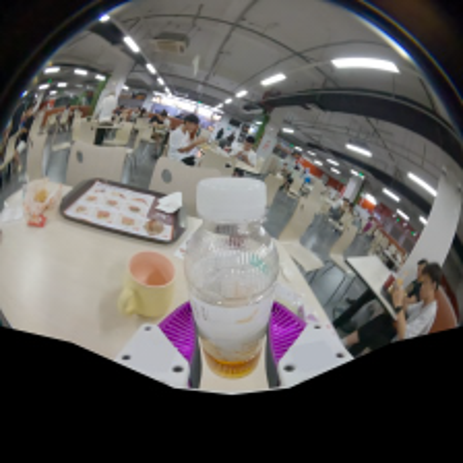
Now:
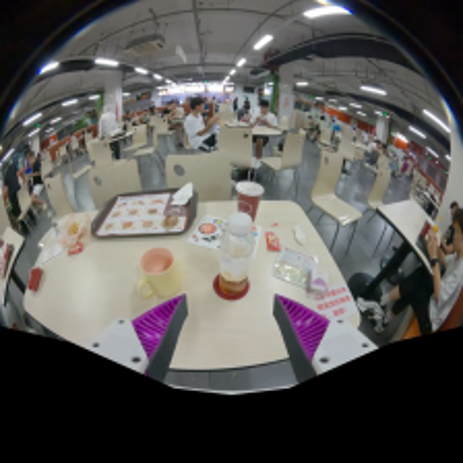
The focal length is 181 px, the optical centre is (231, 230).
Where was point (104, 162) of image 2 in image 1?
[84, 145]
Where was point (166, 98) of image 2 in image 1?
[157, 106]
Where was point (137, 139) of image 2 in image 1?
[120, 135]
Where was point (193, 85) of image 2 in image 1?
[186, 102]
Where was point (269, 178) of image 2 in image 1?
hidden
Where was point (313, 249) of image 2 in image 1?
[299, 286]
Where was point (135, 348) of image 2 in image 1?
on the gripper
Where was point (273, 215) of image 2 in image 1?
hidden
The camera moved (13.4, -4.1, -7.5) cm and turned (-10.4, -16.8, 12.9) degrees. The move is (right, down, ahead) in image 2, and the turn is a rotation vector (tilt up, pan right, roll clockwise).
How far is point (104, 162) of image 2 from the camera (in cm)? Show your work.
Same point in image 1: (84, 145)
Lens distortion: too large to triangulate
Depth ≈ 184.5 cm
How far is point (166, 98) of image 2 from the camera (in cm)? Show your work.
Same point in image 1: (157, 106)
Lens distortion: too large to triangulate
Depth ≈ 536.5 cm
